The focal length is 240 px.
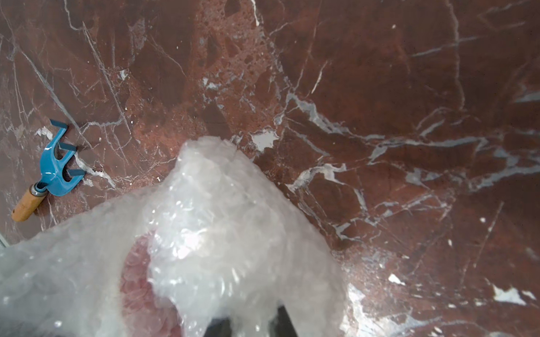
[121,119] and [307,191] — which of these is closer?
[307,191]

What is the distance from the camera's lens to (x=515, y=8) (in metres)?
0.126

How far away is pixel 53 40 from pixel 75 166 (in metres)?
0.153

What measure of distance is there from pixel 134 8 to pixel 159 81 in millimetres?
73

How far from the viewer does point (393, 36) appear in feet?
0.478

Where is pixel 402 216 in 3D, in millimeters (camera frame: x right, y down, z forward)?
(77, 26, 153)

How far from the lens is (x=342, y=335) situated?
175mm

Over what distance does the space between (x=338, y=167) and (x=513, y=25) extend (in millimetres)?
102

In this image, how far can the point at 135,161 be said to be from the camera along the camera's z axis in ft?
0.804

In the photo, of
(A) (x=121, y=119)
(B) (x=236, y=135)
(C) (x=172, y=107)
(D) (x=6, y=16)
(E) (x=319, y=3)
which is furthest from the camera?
(D) (x=6, y=16)

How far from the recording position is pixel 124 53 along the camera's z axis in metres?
0.237

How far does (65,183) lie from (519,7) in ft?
1.417

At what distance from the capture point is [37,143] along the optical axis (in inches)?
13.00

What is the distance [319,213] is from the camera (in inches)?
6.81

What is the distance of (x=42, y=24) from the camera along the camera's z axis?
0.970 ft

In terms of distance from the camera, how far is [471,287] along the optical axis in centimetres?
14.4

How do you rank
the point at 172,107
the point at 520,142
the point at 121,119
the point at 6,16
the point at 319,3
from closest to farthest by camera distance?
the point at 520,142
the point at 319,3
the point at 172,107
the point at 121,119
the point at 6,16

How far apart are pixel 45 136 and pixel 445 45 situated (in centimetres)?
44.8

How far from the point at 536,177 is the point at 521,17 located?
71mm

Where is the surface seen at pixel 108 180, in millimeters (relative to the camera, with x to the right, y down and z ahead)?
(-189, 13, 268)

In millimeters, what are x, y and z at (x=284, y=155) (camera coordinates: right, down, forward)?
(9, -9, 179)

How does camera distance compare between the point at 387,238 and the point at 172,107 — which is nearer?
the point at 387,238

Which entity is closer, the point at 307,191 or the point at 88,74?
the point at 307,191
